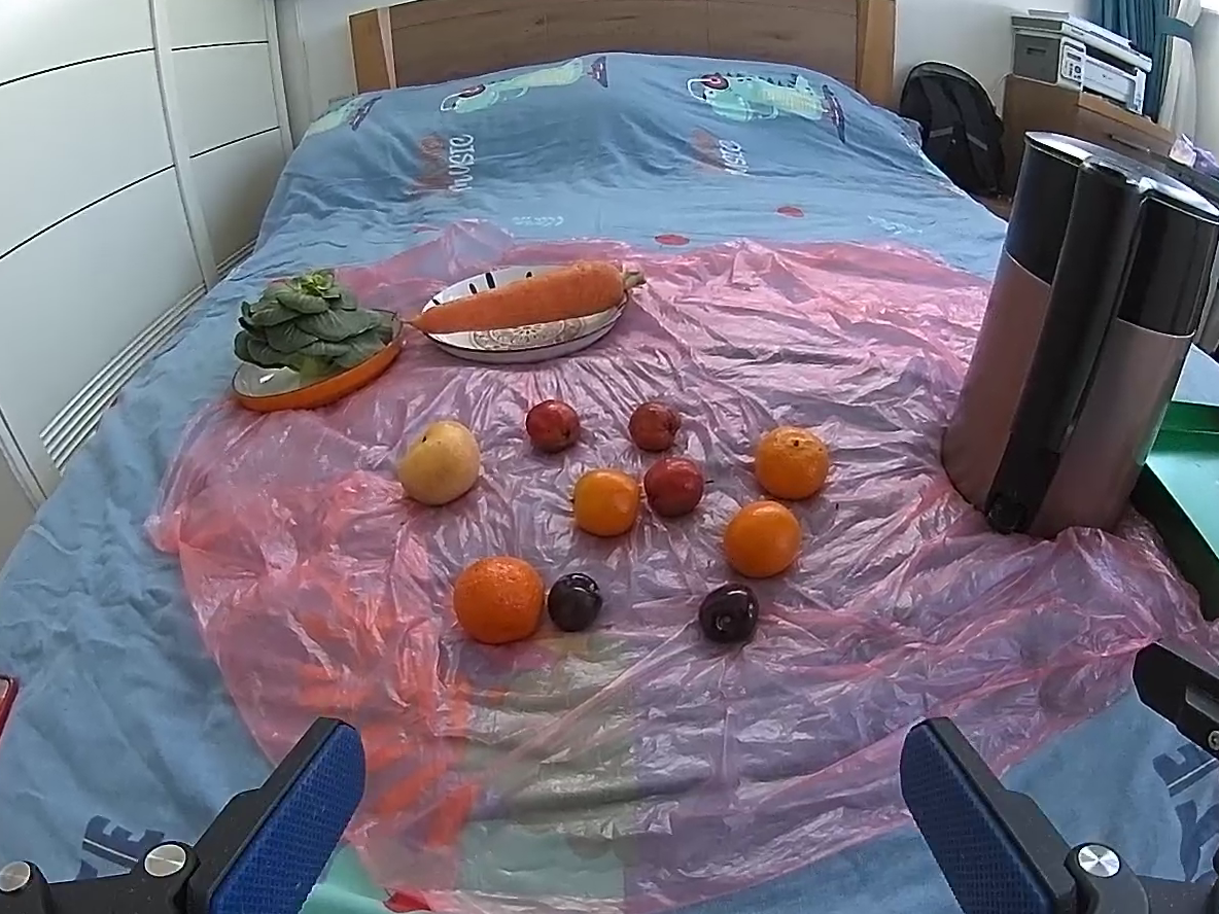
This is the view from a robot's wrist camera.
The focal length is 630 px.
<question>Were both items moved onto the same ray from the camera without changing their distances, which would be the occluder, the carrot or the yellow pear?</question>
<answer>the yellow pear</answer>
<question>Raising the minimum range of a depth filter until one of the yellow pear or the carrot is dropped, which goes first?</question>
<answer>the yellow pear</answer>
